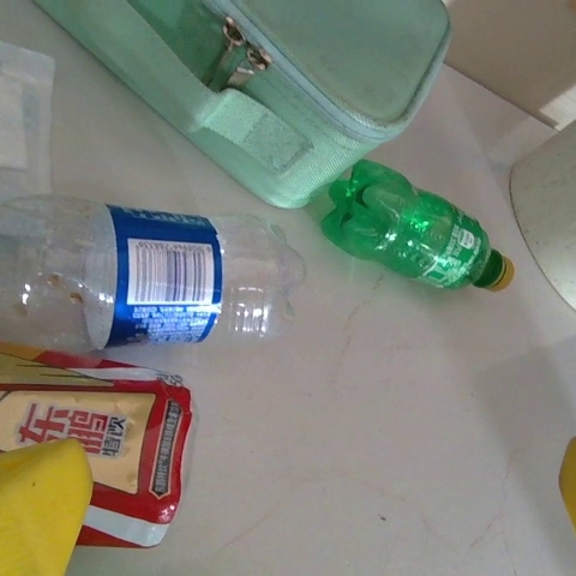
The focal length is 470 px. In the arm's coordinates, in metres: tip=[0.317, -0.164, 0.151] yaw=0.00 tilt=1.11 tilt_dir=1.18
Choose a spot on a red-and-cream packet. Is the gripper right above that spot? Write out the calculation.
Red-and-cream packet: at (1, 396)
Spot straight below the gripper: (174, 499)
Offset right in the image ≈ -0.054 m
Offset up in the image ≈ 0.024 m
Image right, in the arm's axes = (cos(yaw), sin(yaw)) = (cos(0.00), sin(0.00)) = (1.000, 0.000)
Image up, in the arm's axes = (-sin(yaw), cos(yaw)) = (0.000, 1.000)
Move = offset right × image right + offset up × image up = -0.054 × (1.000, 0.000) + 0.024 × (0.000, 1.000) = (-0.054, 0.024) m
Target = tip + move = (0.317, -0.164) + (-0.054, 0.024) = (0.263, -0.140) m
Length of the move = √((-0.054)² + 0.024²) = 0.059 m
Lined up (within 0.02 m)? 0.059 ≥ 0.02, so no
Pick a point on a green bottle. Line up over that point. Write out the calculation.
Green bottle: at (396, 225)
Spot straight below the gripper: (174, 499)
Offset right in the image ≈ 0.120 m
Offset up in the image ≈ 0.163 m
Image right, in the arm's axes = (cos(yaw), sin(yaw)) = (cos(0.00), sin(0.00)) = (1.000, 0.000)
Image up, in the arm's axes = (-sin(yaw), cos(yaw)) = (0.000, 1.000)
Move = offset right × image right + offset up × image up = 0.120 × (1.000, 0.000) + 0.163 × (0.000, 1.000) = (0.120, 0.163) m
Target = tip + move = (0.317, -0.164) + (0.120, 0.163) = (0.437, -0.001) m
Length of the move = √(0.120² + 0.163²) = 0.202 m
Lined up before the move (within 0.02 m)? 0.202 ≥ 0.02, so no
